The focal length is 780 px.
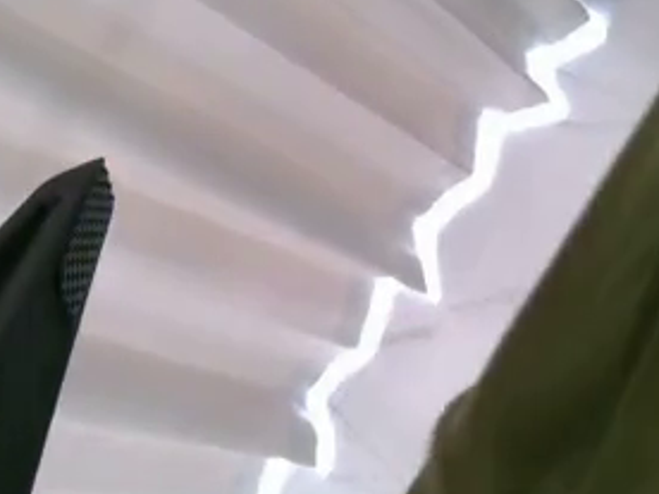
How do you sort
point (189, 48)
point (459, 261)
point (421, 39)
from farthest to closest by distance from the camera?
point (459, 261)
point (421, 39)
point (189, 48)

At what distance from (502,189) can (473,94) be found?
0.636 feet

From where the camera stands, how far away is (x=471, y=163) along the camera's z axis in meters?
1.511

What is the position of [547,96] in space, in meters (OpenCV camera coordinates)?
(0.431, -0.295, 1.476)

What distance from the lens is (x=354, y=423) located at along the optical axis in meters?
1.546

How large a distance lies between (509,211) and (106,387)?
0.787 metres

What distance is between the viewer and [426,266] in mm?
1535

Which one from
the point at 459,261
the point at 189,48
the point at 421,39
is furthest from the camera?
the point at 459,261

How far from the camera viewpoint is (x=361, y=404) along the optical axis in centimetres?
155.2

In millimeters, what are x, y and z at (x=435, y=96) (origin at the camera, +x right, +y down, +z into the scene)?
(200, -277, 1394)

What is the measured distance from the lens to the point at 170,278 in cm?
125.1

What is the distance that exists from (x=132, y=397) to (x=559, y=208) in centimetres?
81.4

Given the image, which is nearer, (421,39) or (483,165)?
(421,39)

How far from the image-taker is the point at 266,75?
1.178 meters

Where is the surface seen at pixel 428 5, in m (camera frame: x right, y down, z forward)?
(0.170, -0.403, 1.258)

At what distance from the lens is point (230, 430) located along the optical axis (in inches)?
57.35

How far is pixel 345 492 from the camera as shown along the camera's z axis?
1.513 m

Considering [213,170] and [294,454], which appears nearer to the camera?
[213,170]

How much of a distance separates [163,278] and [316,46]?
44.2cm

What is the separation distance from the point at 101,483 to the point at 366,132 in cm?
75.4

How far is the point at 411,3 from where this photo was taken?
1254 millimetres

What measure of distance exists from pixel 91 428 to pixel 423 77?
81.7 centimetres

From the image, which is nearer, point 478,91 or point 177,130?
point 177,130
